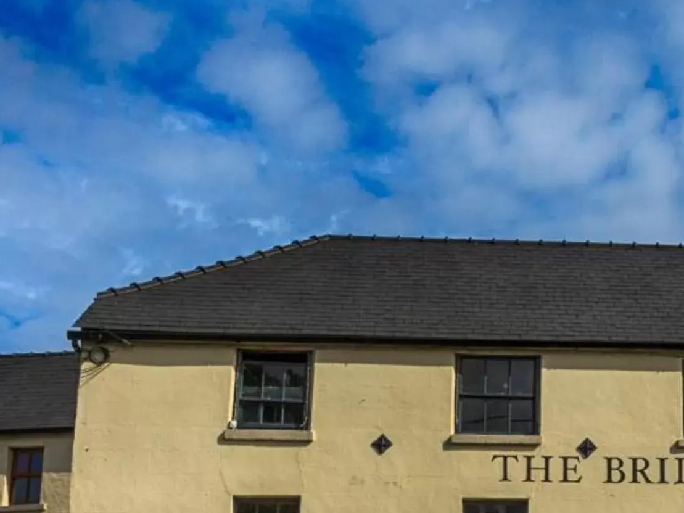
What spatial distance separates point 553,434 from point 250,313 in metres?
5.08

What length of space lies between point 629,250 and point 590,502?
211 inches

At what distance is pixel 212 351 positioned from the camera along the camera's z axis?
2192 cm

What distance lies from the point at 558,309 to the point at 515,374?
1.47 meters

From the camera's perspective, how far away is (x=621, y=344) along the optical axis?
844 inches

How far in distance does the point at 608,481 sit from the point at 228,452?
5.75 m

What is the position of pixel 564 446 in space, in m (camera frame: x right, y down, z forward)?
(3.37, 2.91, 21.15)

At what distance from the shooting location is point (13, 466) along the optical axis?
99.0ft

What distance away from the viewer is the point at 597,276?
2359 cm

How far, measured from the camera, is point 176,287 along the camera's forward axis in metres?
23.0

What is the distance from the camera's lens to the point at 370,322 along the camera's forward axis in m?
22.2

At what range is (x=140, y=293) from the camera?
74.8ft

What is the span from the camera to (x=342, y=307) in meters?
22.6

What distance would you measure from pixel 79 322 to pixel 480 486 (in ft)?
21.5

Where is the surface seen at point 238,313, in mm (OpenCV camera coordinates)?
(-1575, 894, 22296)

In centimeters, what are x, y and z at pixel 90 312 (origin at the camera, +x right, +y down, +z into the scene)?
(-377, 88, 2228)

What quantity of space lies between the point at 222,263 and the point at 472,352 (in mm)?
4585

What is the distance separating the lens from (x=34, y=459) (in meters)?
30.2
